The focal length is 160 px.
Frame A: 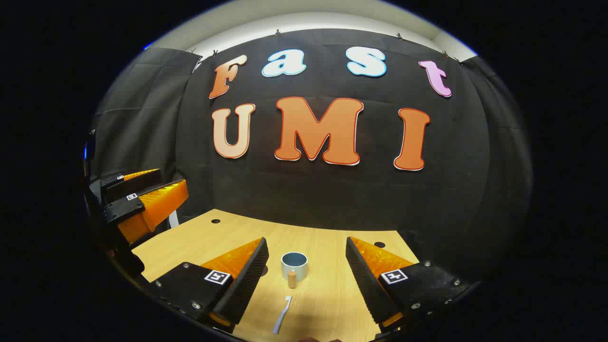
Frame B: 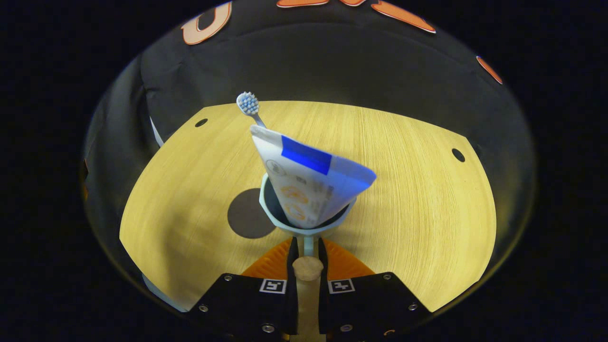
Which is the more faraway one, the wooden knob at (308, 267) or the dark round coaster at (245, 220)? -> dark round coaster
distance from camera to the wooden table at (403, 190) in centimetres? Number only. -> 21.3
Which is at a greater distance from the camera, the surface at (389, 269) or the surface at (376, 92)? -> surface at (376, 92)
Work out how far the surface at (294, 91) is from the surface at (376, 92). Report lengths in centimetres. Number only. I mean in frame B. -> 22.0
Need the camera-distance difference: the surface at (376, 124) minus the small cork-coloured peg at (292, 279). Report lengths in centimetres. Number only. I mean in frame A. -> 23.2
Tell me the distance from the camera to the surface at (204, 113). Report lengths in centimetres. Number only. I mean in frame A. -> 66.8
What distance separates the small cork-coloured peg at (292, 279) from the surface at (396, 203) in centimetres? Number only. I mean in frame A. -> 55.0
